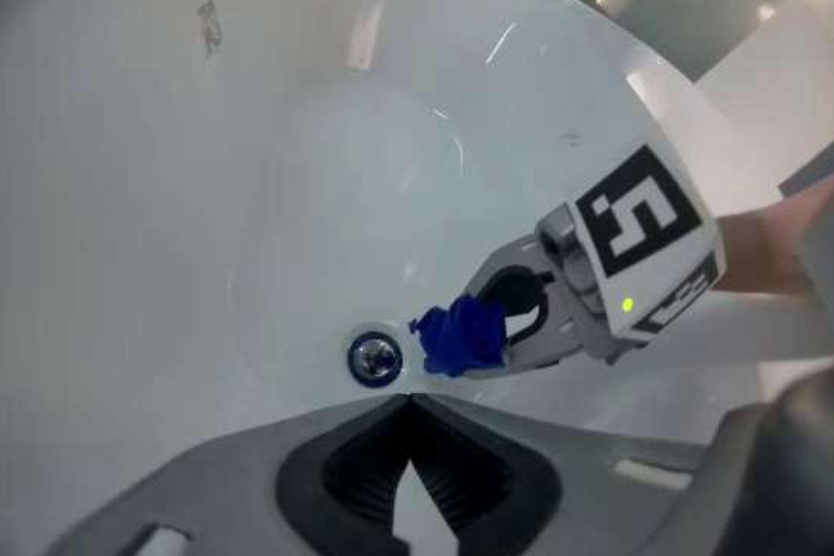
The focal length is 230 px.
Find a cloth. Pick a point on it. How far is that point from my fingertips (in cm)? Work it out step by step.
Where the fingertips would meet: at (428, 393), depth ≈ 11.0 cm
Cloth: at (458, 340), depth ≈ 15.0 cm
Ahead = object depth - fingertip depth = 15.0 - 11.0 = 4.0 cm
Right of the fingertips ≈ 2.3 cm
Down from the fingertips ≈ -1.8 cm
Straight-line distance = sqrt(ahead^2 + right^2 + down^2) = sqrt(4.0^2 + 2.3^2 + (-1.8)^2) = 5.0 cm
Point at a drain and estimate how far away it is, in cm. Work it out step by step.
Location: (373, 358)
Edge pixels: (374, 330), (374, 387)
Span in the image = 387 - 330 = 57 px
Real span ≈ 6.1 cm
Distance = focal length * real span / span in the image = 230 * 6.1 / 57 = 24.6 cm
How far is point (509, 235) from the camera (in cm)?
32.8
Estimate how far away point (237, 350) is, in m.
0.192
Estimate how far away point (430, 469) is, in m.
0.087
